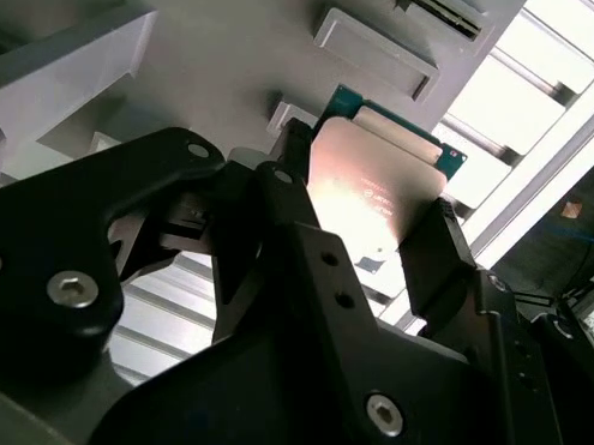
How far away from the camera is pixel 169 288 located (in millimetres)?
315

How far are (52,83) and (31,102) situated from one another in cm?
1.2

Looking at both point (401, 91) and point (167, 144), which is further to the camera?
point (401, 91)

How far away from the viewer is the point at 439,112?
231 mm

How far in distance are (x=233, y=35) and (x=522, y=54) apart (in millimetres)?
138

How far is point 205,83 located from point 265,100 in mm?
30

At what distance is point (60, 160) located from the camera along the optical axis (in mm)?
265

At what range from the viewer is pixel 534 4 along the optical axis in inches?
8.18

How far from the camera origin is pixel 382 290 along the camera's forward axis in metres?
0.305

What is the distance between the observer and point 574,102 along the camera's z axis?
0.232 m

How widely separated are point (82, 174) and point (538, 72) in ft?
0.717

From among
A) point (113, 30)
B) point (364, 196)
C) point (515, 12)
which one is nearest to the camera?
point (364, 196)

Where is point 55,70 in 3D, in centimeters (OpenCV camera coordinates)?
(-7.4, -4.7, 14.8)

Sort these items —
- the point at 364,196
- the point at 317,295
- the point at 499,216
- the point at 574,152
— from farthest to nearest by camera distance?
the point at 499,216 > the point at 574,152 > the point at 364,196 > the point at 317,295

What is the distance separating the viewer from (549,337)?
10.4 centimetres

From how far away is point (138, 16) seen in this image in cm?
20.4

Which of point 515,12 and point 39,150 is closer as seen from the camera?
point 515,12

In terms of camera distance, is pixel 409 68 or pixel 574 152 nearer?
pixel 409 68

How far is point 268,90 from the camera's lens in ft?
0.758

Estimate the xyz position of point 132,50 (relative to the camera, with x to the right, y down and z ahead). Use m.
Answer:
(-0.074, -0.078, 0.216)

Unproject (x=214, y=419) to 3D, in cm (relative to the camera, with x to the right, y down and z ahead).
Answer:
(-1.0, 2.5, 6.1)

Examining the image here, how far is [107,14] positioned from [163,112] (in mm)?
56

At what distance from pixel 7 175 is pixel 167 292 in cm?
11.5
